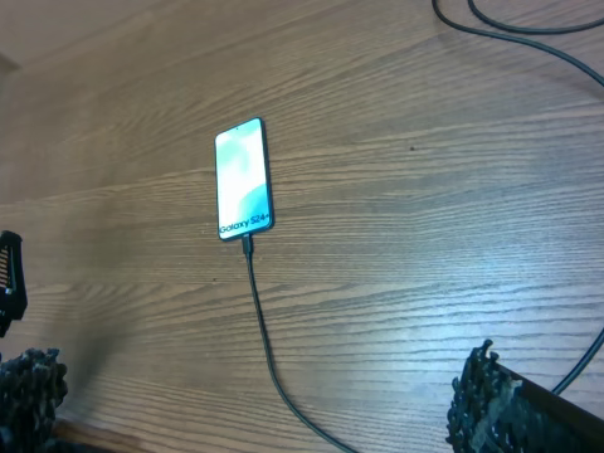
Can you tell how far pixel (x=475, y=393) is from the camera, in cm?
9 cm
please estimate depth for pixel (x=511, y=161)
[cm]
40 cm
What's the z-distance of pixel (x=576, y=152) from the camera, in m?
0.38 m
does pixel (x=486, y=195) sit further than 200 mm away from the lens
yes
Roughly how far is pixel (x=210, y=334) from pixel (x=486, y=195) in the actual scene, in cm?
33 cm
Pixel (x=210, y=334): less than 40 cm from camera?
no
